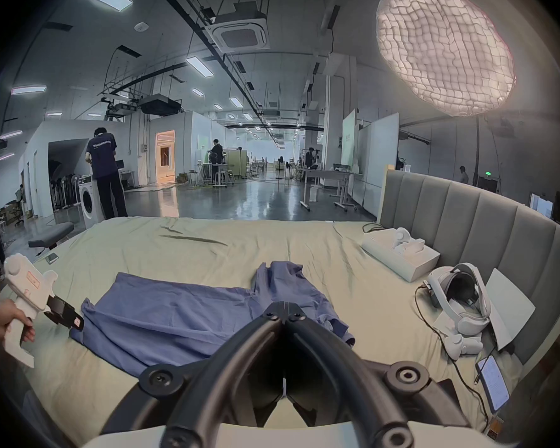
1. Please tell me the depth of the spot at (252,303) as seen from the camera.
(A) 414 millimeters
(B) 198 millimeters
A
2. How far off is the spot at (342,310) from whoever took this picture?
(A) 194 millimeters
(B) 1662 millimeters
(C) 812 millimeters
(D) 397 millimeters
D
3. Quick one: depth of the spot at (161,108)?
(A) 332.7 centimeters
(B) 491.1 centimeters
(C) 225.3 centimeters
B
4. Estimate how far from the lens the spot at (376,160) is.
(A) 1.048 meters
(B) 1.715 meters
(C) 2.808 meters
C
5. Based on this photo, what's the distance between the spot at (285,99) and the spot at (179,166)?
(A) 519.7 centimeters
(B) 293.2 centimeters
A
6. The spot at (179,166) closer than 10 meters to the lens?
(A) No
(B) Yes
B
